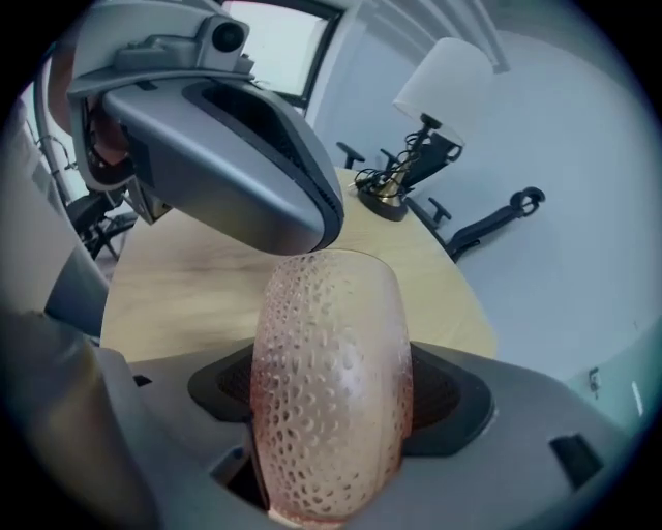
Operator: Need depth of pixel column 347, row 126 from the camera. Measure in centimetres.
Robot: 98.8 centimetres.
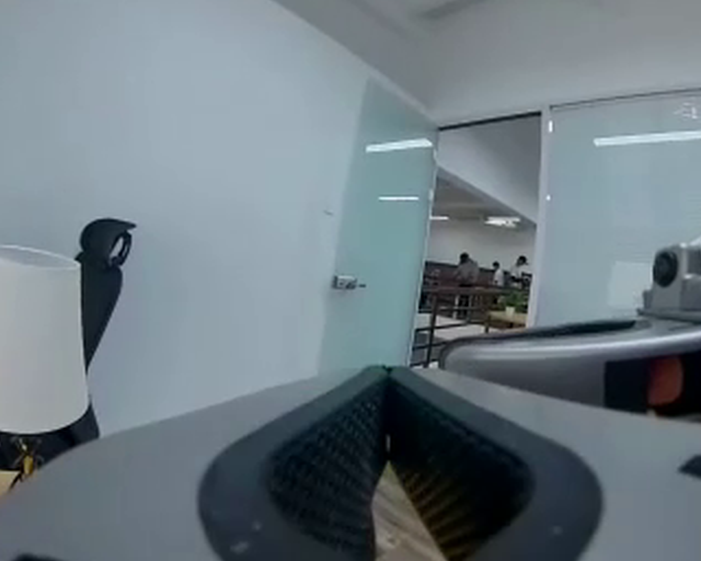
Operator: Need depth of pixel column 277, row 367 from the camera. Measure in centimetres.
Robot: 184.4 centimetres.
